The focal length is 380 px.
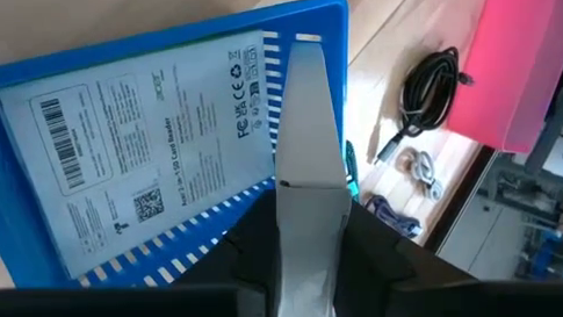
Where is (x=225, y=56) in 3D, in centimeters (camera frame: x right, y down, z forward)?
(-2.6, -4.8, 17.4)

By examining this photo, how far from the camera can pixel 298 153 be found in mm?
88

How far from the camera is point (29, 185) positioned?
0.135 metres

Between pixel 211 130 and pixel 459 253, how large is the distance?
423.1 centimetres

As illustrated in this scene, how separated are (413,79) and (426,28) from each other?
2.07 inches

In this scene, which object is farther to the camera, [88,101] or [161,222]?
[161,222]

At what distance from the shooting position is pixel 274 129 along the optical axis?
212 millimetres

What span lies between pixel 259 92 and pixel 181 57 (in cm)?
4.9

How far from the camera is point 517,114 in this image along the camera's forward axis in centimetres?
55.9

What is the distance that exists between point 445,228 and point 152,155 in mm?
499

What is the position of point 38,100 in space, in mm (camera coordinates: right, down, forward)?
(-84, -20, 127)

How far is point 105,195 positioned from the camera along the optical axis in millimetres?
154

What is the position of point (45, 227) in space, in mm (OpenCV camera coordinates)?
(-91, 26, 143)

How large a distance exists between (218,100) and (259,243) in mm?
118

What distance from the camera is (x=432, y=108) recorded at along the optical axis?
38.7 cm

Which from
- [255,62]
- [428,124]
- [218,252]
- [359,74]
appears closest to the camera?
[218,252]

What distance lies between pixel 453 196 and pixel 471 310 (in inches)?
23.16

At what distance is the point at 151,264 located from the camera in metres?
0.167

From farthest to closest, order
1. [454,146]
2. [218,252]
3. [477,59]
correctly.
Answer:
[454,146]
[477,59]
[218,252]

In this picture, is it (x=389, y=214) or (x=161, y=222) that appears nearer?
(x=161, y=222)

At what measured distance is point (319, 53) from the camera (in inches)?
6.38

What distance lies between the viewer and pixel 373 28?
0.289 m
